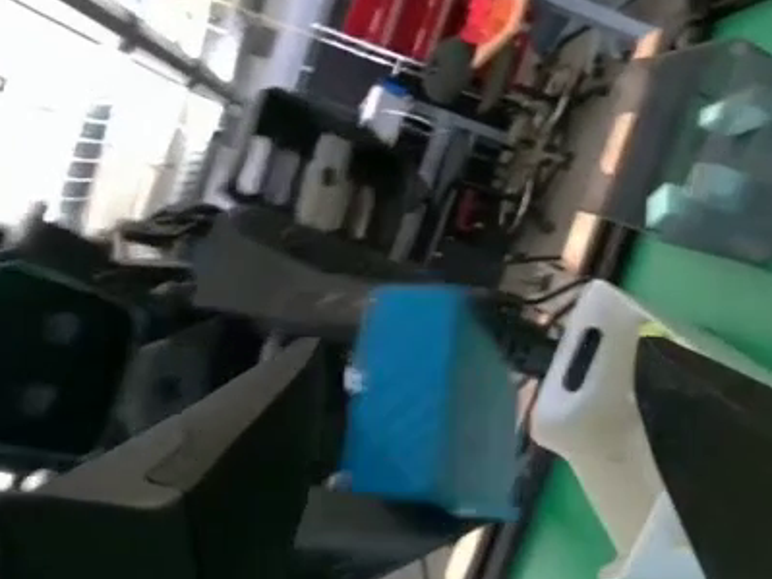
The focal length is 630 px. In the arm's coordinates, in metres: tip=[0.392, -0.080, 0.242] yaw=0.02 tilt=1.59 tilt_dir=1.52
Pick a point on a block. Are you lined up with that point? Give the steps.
Block: pixel (418, 394)
Spot straight below the gripper: (477, 361)
Gap right in the picture ≈ -0.001 m
Gap up in the picture ≈ -0.014 m
Picture right, in the arm's axes = (cos(yaw), sin(yaw)) = (cos(0.02), sin(0.02)) = (1.000, 0.020)
Picture up, in the arm's axes = (-sin(yaw), cos(yaw)) = (-0.020, 1.000)
Move = gap right · picture right + gap up · picture up = -0.001 · (1.000, 0.020) + (-0.014) · (-0.020, 1.000) = (-0.001, -0.014) m
New position = tip + move = (0.392, -0.080) + (-0.001, -0.014) = (0.391, -0.094) m
Length of the move = √((-0.001)² + (-0.014)²) = 0.014 m
Lined up (within 0.02 m)? 0.014 < 0.02, so yes
